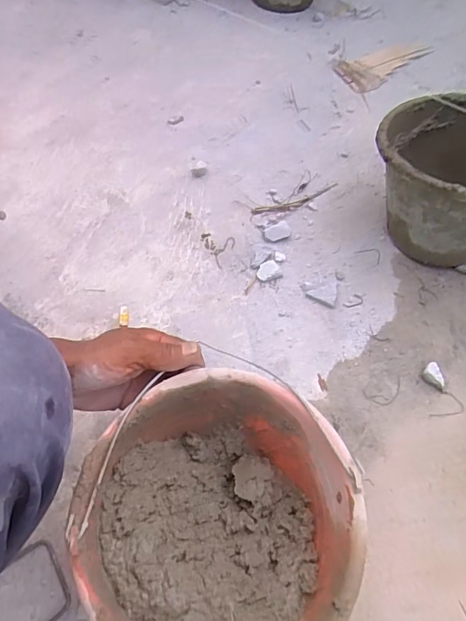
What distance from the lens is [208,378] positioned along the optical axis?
1.431ft

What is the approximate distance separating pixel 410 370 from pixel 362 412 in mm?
95

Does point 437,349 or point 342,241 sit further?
point 342,241

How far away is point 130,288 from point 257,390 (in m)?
0.302

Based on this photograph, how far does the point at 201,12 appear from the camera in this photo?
1079 millimetres

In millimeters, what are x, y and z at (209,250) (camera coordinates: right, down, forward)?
(-36, -94, 711)

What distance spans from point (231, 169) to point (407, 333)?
41.0cm

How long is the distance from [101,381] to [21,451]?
0.714 feet

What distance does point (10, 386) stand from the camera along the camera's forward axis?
189 mm

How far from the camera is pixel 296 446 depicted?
46.1 cm

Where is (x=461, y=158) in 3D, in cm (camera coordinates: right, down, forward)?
(36.1, -24.1, 71.9)

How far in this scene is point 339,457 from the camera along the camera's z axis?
0.397 metres

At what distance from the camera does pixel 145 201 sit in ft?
2.482

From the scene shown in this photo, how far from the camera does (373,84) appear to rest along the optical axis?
94.2 centimetres

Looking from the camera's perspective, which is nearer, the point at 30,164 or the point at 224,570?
the point at 224,570

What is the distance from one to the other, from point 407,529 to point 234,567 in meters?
0.243

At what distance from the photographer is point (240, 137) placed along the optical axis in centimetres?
85.9

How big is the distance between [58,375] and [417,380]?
521 mm

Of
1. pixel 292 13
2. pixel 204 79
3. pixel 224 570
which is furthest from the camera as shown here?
pixel 292 13

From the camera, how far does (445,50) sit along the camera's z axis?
1.005 meters

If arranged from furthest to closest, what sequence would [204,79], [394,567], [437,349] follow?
[204,79]
[437,349]
[394,567]

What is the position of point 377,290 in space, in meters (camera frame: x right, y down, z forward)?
(0.219, -0.030, 0.689)

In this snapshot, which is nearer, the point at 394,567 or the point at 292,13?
the point at 394,567
